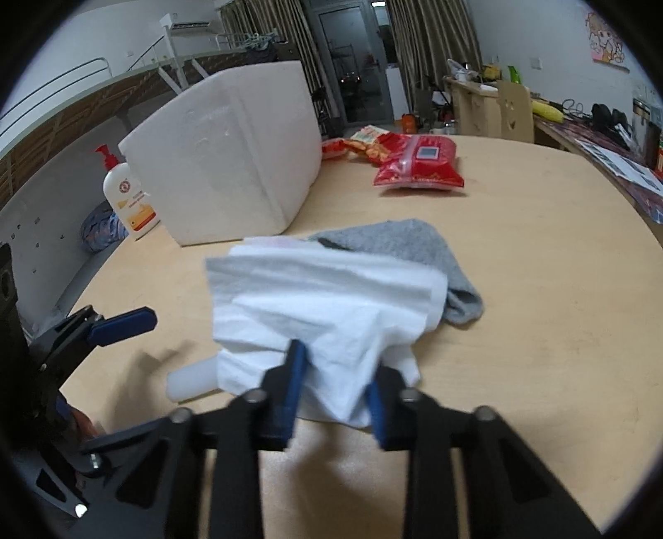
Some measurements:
| depth of the lotion pump bottle at (124, 191) | 0.31m |
| camera depth of the crumpled white tissue at (323, 299) | 0.12m |
| the round wooden table at (538, 290) depth from viewpoint | 0.13m |
| camera range to the grey sock at (414, 248) | 0.15m |
| distance between the grey sock at (414, 248) and the crumpled white tissue at (323, 299) | 0.07m |
| depth to the surface at (177, 170) | 0.19m |
| range the round wooden table at (538, 290) to the lotion pump bottle at (124, 191) | 0.57m |
| z offset the surface at (338, 77) from the surface at (448, 88) | 0.73m |
